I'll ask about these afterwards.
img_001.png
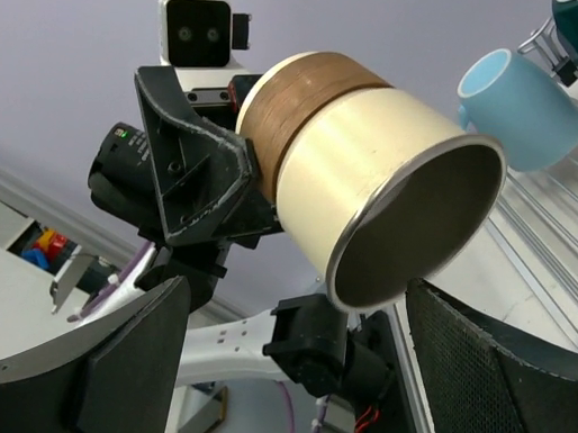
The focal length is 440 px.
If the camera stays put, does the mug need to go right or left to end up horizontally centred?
Left.

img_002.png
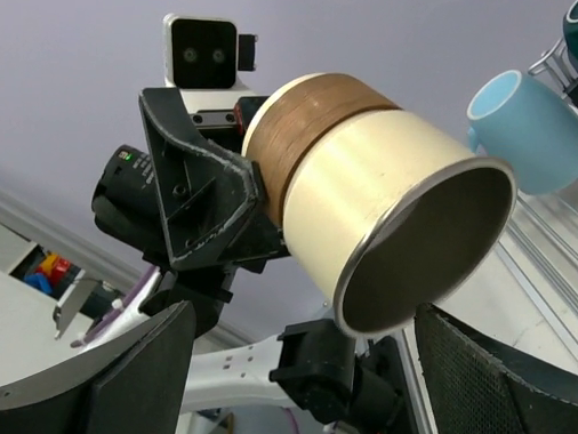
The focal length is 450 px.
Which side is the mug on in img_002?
Right.

